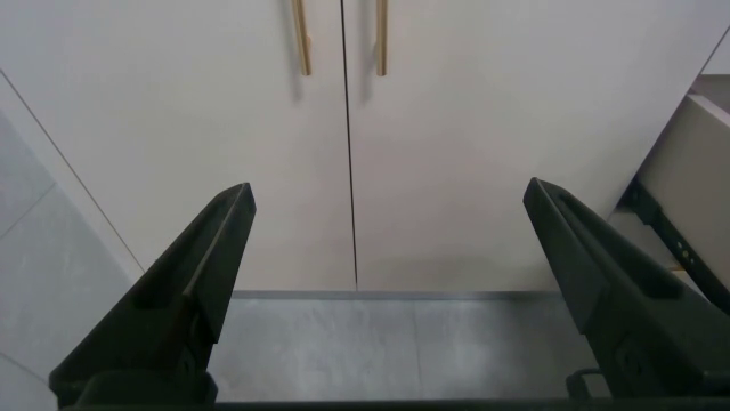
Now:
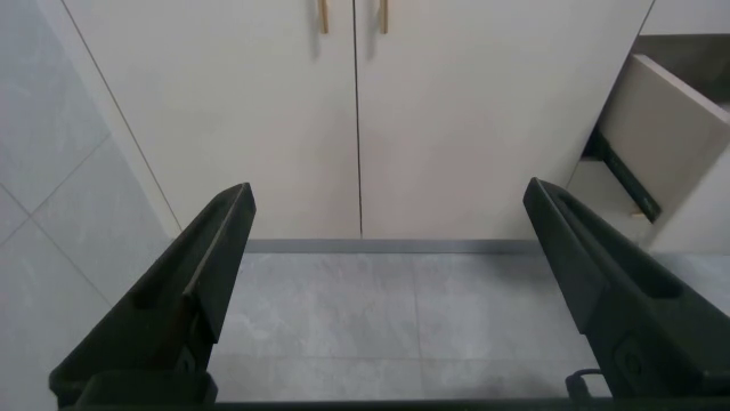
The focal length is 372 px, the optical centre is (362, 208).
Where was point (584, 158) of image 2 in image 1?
[621, 208]
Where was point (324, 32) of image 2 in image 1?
[306, 74]
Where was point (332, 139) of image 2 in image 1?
[320, 192]
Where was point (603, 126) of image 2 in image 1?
[647, 177]
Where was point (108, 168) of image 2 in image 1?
[51, 228]
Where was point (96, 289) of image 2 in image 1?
[31, 379]
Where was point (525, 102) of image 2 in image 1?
[554, 151]
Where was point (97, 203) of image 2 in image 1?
[34, 274]
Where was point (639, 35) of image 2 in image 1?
[700, 75]
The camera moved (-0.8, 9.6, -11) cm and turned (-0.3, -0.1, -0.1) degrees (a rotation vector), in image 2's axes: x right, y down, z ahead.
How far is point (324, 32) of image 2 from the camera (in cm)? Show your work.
In image 1: (306, 74)
Lens distortion: small
With the camera's turn undone = (306, 74) rotated by (0.3, 0.1, 0.1) degrees = (307, 72)
Shift in y = 72 - 32 = 40 px
Pixels from centre = 72 - 208 = -136 px
Depth = (focal length · move down - pixels from centre · move ahead) / shift = (372 · 9.6 - (-136) · (-11)) / 40 = (3571.2 - 1496) / 40 = 2075.2 / 40 = 51.9 cm
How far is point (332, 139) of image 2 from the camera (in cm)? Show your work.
In image 1: (320, 192)
Lens distortion: small
With the camera's turn undone = (320, 192) rotated by (0.3, 0.1, 0.1) degrees = (321, 190)
Shift in y = 190 - 139 = 51 px
Pixels from centre = 190 - 208 = -18 px
Depth = (focal length · move down - pixels from centre · move ahead) / shift = (372 · 9.6 - (-18) · (-11)) / 51 = (3571.2 - 198) / 51 = 3373.2 / 51 = 66.1 cm
